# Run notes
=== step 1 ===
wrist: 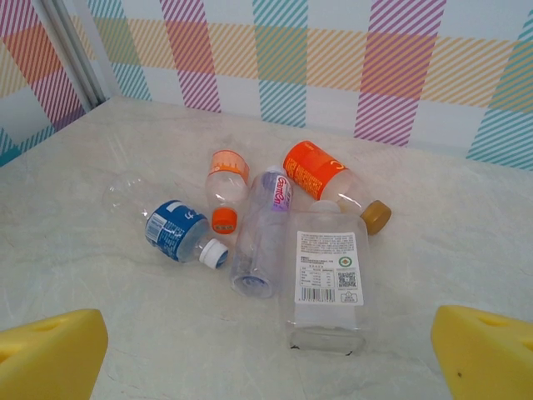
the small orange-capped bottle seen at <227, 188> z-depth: 41cm.
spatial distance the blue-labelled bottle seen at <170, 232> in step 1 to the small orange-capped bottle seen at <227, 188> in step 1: 9cm.
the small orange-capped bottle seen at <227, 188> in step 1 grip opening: 5cm.
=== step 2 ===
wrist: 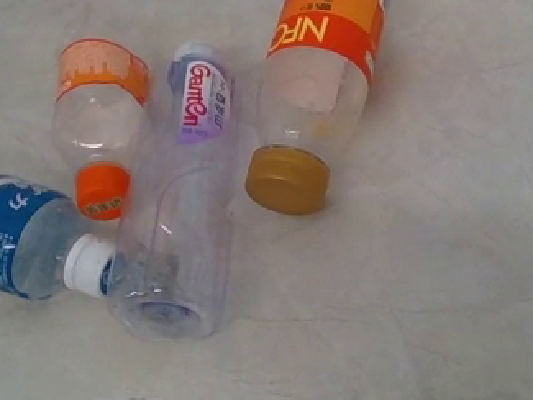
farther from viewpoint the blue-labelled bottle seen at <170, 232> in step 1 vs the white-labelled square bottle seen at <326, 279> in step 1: The blue-labelled bottle.
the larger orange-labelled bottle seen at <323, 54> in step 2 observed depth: 33cm.
